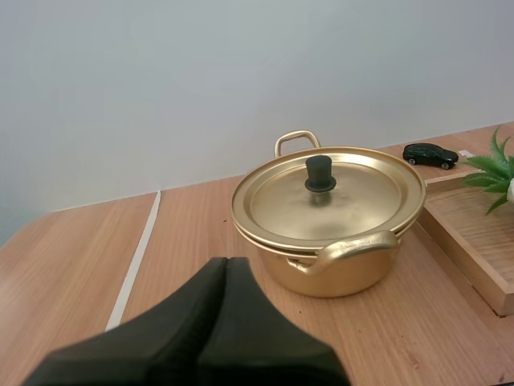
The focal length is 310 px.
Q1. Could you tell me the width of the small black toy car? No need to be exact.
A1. 0.03 m

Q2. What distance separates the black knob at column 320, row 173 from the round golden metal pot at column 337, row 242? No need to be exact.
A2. 0.09 m

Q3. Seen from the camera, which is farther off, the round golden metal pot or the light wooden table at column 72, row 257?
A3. the light wooden table

